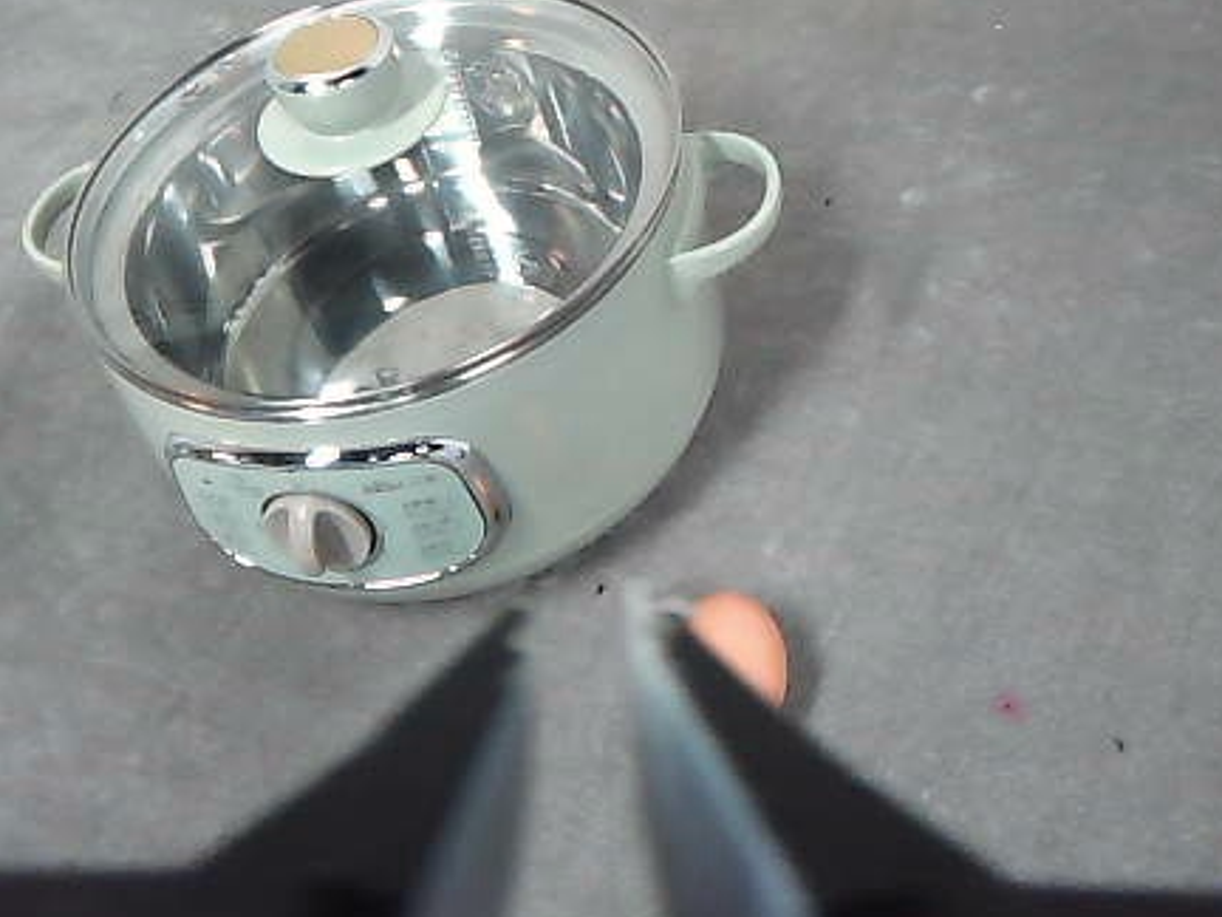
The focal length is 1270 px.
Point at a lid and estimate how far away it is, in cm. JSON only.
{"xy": [383, 193], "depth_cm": 57.1}
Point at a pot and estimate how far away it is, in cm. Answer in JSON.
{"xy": [388, 270], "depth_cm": 59.4}
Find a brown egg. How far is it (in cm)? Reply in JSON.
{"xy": [734, 624], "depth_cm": 44.9}
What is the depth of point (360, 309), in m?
0.593
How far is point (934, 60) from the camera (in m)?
0.686
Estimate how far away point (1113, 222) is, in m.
0.589
